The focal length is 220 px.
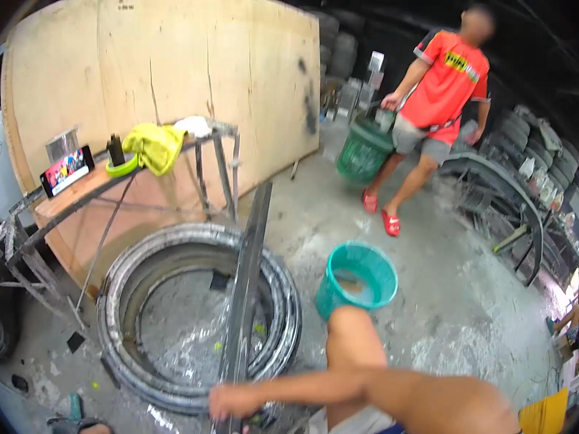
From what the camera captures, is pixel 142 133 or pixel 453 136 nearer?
pixel 142 133

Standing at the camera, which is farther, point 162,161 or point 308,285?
point 308,285

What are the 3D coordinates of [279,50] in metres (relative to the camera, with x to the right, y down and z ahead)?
(-0.061, -0.993, 1.049)

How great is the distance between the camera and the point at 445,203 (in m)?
1.82

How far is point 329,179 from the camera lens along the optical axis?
5.507 feet

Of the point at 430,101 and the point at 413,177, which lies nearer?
the point at 430,101

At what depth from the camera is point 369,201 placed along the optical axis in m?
1.45

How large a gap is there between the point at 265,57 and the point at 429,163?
1.07m

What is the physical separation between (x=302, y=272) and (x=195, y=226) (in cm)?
52.2

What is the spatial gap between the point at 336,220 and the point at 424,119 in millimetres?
797

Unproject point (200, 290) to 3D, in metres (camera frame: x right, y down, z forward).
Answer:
(-0.368, 0.298, 0.825)

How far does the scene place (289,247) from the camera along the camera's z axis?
1095 millimetres

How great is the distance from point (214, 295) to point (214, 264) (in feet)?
0.44

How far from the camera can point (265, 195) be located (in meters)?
0.94

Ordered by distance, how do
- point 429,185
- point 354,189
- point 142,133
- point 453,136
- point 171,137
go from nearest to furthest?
point 142,133 → point 171,137 → point 453,136 → point 354,189 → point 429,185

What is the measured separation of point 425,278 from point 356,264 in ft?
1.91

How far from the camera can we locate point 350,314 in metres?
0.49

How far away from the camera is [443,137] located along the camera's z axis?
0.97m

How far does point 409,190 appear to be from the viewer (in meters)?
1.17

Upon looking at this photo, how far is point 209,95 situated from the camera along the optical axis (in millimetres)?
851

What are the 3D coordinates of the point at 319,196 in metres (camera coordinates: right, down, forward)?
(0.204, -0.141, 1.512)

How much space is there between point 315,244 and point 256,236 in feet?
1.50

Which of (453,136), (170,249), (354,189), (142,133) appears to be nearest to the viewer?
(142,133)
